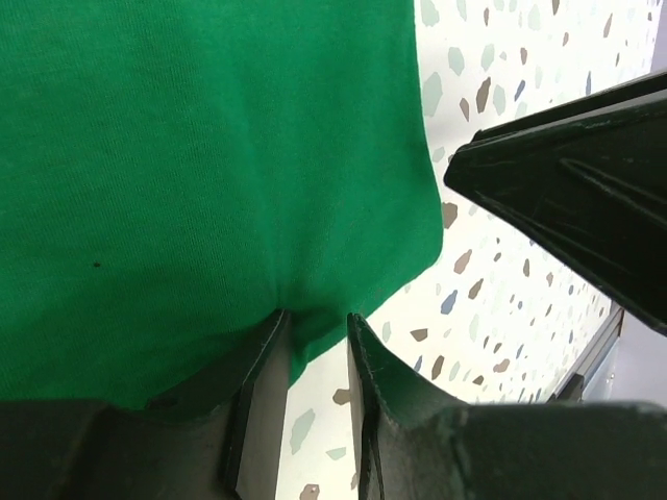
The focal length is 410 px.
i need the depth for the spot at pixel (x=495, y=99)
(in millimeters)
235 mm.
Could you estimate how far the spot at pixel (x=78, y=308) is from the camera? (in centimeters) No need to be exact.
The camera is 10 cm from the spot at pixel (x=78, y=308).
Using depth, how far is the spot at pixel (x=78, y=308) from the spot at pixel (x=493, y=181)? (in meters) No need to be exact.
0.12 m or so.
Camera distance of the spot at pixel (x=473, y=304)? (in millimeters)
Approximately 270 mm.
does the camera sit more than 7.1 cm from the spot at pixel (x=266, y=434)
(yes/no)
Yes.
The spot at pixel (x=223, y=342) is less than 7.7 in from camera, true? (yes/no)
Yes.
